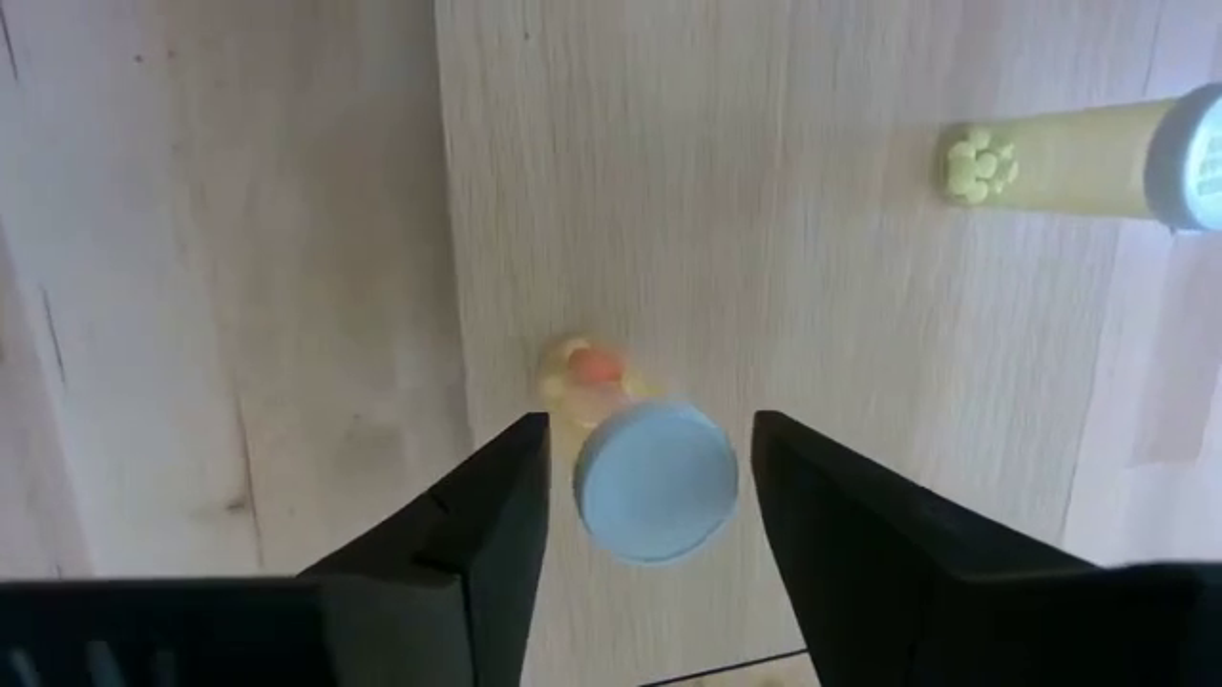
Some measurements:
[request] Before I pick it up, is the white cap at pixel (x=655, y=483) wider than 0.01 m?
[reply] yes
[request] Where along the depth axis is the white cap at pixel (x=655, y=483), counting from the camera? I need it in metres. Roughly is fine.
[reply] 0.10 m
